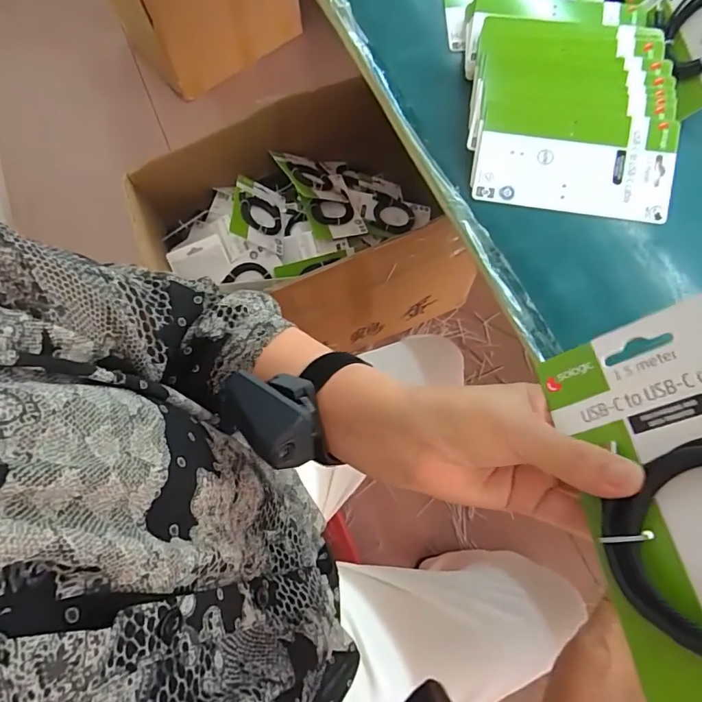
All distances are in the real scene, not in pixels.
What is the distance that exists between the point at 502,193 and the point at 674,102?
0.185 m

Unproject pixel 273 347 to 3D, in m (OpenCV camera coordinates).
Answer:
(-0.052, -0.002, 0.316)

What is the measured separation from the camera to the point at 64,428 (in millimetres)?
189

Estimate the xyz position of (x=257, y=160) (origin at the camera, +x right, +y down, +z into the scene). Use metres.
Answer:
(-0.189, -0.383, 0.937)

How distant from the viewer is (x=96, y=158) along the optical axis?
7.660 feet

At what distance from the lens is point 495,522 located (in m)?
1.071

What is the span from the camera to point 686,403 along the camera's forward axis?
0.209 metres

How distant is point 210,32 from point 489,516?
1.554 m

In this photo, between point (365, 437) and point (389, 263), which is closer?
point (365, 437)

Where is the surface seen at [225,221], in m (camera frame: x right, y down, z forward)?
(-0.238, -0.246, 0.880)

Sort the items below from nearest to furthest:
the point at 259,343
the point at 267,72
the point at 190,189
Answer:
1. the point at 259,343
2. the point at 190,189
3. the point at 267,72

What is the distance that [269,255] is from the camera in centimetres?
82.8

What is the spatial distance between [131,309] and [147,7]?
135.0 centimetres

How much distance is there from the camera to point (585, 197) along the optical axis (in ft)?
1.480

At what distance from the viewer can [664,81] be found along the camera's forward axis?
1.487 ft

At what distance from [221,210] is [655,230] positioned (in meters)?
0.729

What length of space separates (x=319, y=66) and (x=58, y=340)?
1.732 meters

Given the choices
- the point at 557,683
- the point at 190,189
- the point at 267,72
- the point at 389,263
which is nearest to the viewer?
the point at 557,683

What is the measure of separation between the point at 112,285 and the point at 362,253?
0.509 meters

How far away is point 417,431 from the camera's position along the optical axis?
24.7cm

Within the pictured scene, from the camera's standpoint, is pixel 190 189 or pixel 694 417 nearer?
pixel 694 417

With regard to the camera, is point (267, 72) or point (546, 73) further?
point (267, 72)

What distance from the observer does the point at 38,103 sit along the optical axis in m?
2.128
